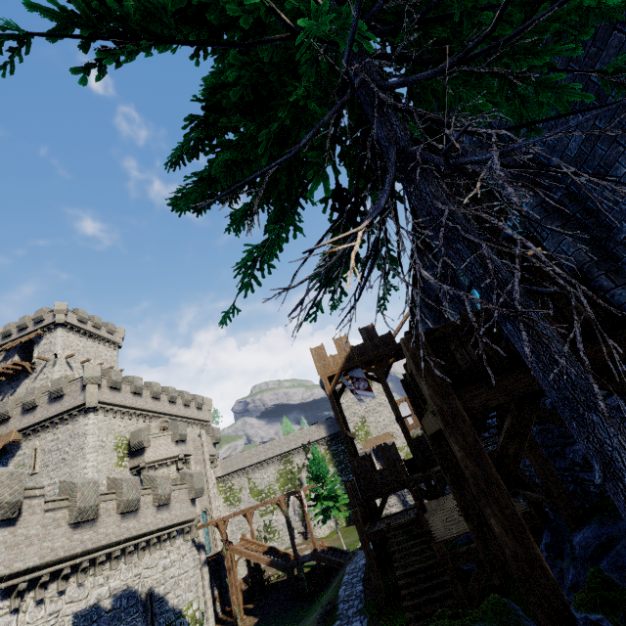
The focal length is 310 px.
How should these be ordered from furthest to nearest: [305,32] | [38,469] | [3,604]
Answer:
1. [38,469]
2. [3,604]
3. [305,32]

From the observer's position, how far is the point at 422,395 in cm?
639

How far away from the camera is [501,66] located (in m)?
2.54

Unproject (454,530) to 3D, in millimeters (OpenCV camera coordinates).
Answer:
(4449, 6850, 9852)

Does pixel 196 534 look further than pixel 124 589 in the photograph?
Yes

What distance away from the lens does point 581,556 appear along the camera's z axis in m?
5.72

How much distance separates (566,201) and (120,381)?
36951mm

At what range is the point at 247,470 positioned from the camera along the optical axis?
56.8 metres

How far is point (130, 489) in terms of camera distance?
744 inches

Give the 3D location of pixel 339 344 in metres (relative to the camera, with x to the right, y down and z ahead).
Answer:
(2.00, 2.36, 23.25)

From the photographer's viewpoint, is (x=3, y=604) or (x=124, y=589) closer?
(x=3, y=604)

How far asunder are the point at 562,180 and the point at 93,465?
3478 centimetres

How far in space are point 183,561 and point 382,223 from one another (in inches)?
1103

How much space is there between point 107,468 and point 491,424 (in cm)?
3115

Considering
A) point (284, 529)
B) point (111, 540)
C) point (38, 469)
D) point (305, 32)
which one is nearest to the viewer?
point (305, 32)

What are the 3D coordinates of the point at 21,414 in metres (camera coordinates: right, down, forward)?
(-27.78, 9.63, 29.78)

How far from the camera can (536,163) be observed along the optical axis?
9.53ft

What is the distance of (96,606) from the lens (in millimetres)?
15578

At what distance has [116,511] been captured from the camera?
18062 mm

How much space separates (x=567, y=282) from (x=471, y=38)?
12.7ft

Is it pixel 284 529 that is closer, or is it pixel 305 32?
pixel 305 32

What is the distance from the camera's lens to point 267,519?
174 ft

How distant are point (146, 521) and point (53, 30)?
981 inches
